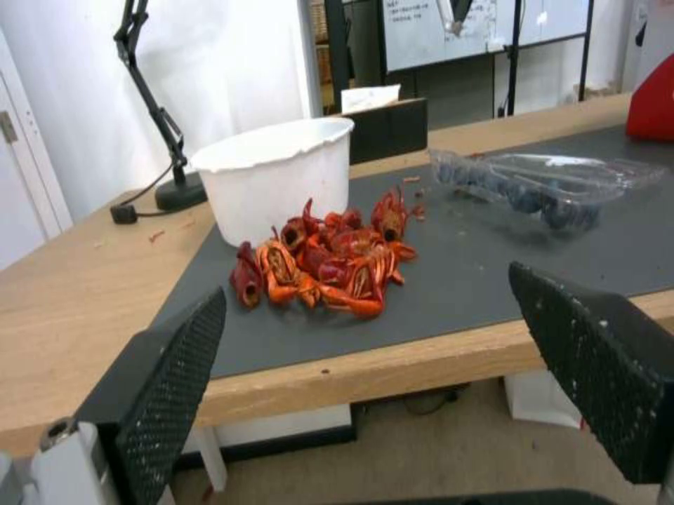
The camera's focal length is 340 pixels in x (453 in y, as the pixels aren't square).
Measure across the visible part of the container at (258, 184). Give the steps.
Real span ≈ 19.1 cm
Edges: (210, 204), (348, 149)
Span in pixels = √((348 - 210)² + (204 - 149)²) = 149 px
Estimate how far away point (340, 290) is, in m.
0.310
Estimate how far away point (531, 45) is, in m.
2.373
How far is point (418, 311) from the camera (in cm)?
29.3
